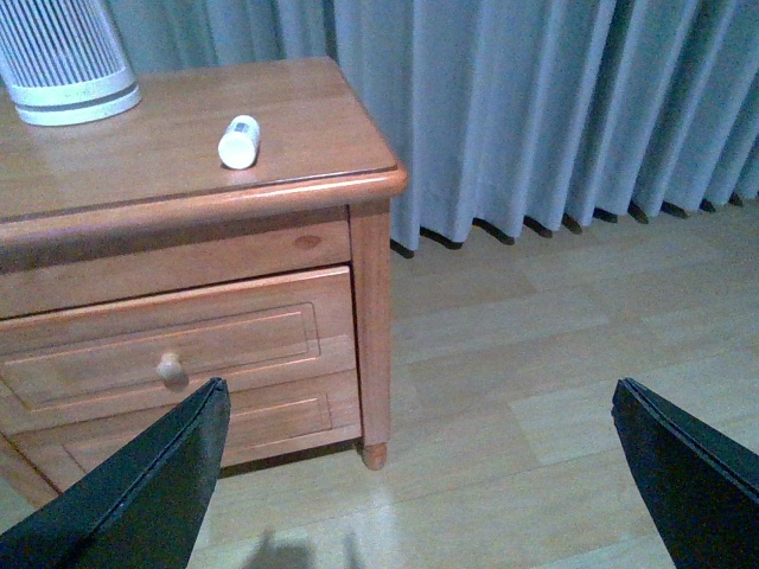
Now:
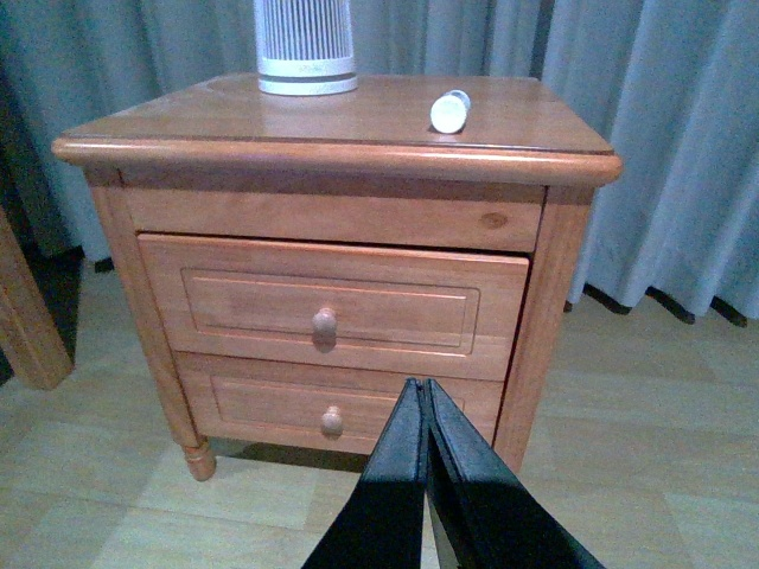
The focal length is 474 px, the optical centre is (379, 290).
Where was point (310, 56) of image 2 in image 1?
[72, 78]
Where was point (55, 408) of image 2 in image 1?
out of view
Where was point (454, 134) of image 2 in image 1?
[249, 169]
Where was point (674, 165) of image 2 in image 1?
[470, 112]
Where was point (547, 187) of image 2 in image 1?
[347, 206]
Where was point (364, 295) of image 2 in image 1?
[203, 333]
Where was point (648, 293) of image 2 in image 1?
[474, 223]
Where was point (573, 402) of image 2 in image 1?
[427, 344]
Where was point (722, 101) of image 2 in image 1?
[497, 48]
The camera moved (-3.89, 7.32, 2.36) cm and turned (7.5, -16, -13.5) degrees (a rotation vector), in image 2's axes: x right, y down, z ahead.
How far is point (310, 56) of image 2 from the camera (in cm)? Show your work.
Match in image 1: (72, 78)
Lens distortion: small
Without the rotation = (72, 78) rotated by (-7.5, 16, 13.5) degrees = (284, 126)
Shift in y = 126 - 56 = 70 px
Pixels from centre = 126 - 290 = -164 px
Depth = (focal length * move down - pixels from centre * move ahead) / shift = (474 * 7.32 - (-164) * 2.36) / 70 = (3469.68 - (-387.04)) / 70 = 3856.72 / 70 = 55.1 cm
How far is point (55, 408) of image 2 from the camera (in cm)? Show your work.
Match in image 1: out of view, so can't triangulate
Estimated depth ~ 79.8 cm
